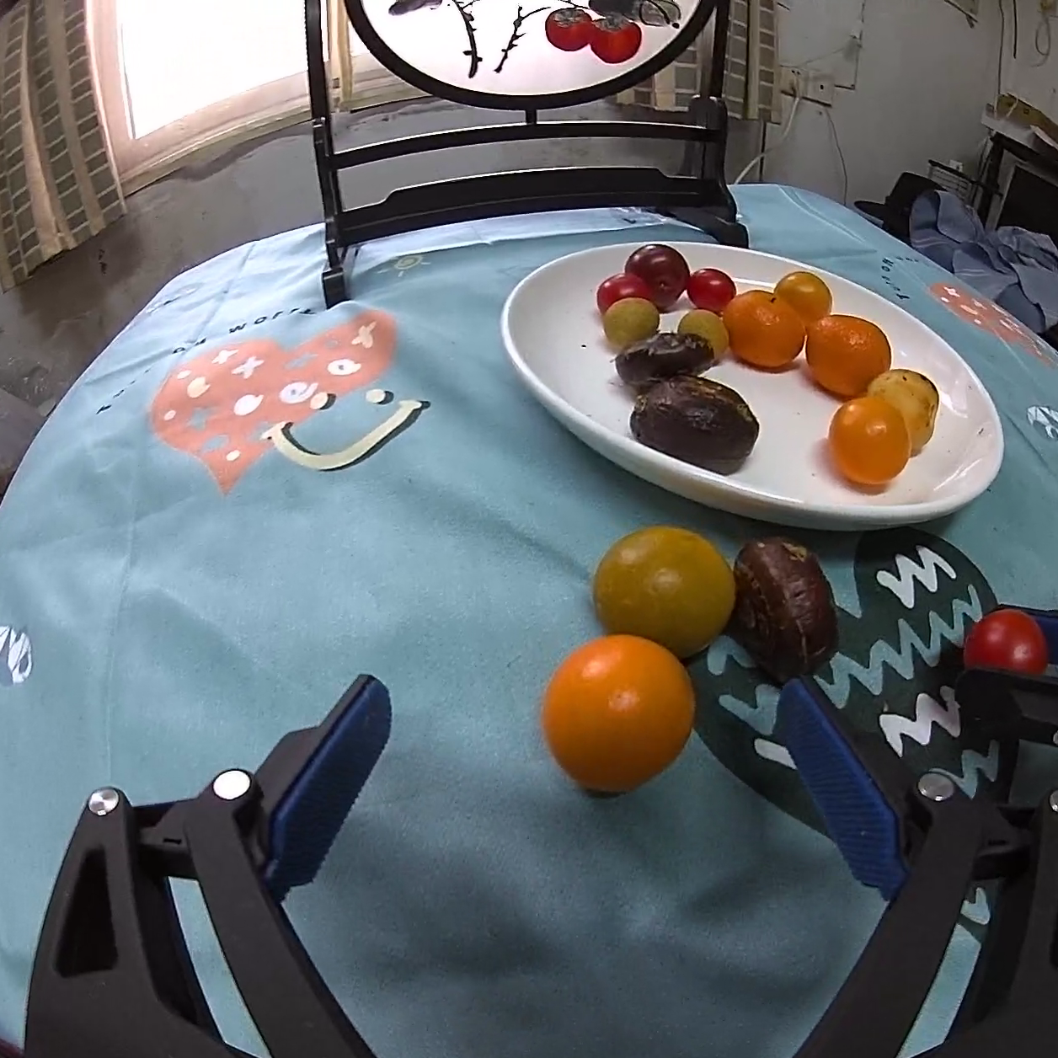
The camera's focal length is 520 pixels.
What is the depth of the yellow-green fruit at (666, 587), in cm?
14.5
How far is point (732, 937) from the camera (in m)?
0.10
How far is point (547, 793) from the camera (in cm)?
12.4
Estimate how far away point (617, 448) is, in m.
0.16
